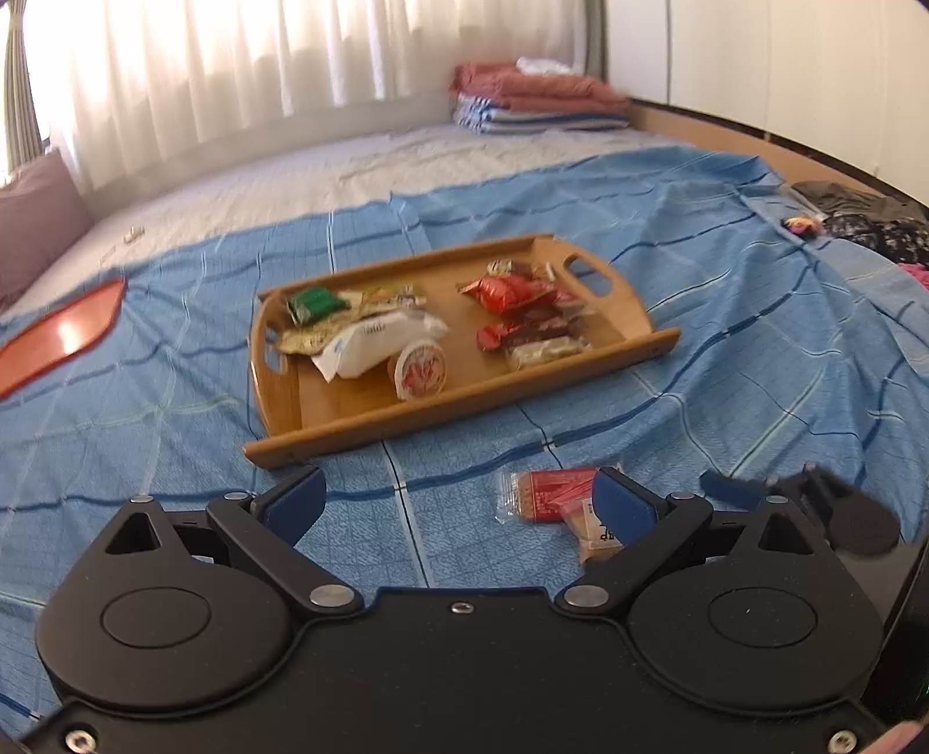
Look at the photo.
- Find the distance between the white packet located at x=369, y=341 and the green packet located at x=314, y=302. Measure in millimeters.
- ~133 millimeters.
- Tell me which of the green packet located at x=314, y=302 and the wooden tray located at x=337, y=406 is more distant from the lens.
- The green packet.
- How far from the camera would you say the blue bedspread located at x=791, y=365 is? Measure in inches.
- ~13.4 inches.
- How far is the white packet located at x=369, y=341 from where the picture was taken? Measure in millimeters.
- ~324 millimeters.
